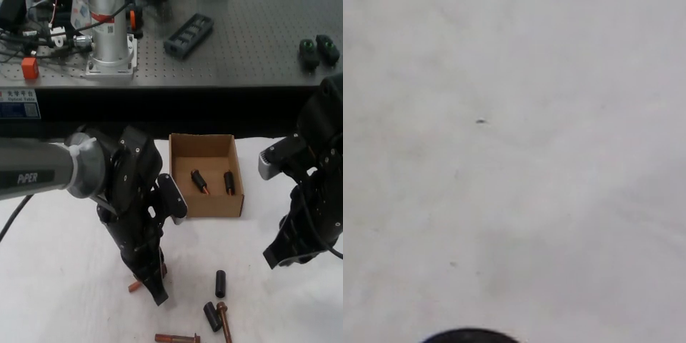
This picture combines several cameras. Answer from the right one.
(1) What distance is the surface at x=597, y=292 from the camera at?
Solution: From where the picture was taken, the surface at x=597, y=292 is about 213 millimeters away.
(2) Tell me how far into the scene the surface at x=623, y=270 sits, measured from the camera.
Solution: The surface at x=623, y=270 sits 213 millimeters from the camera.
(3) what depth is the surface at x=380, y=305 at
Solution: The distance from the camera to the surface at x=380, y=305 is 209 millimeters.
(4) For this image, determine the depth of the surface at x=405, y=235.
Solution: In this image, the depth of the surface at x=405, y=235 is roughly 209 millimeters.
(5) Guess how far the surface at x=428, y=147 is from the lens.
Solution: The surface at x=428, y=147 lies at roughly 209 millimeters from the camera.
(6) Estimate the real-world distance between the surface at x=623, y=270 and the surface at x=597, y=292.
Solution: A string stretched from the surface at x=623, y=270 to the surface at x=597, y=292 would measure 10 millimeters.
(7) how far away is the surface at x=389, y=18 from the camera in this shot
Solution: The image puts the surface at x=389, y=18 at a depth of 206 millimeters.
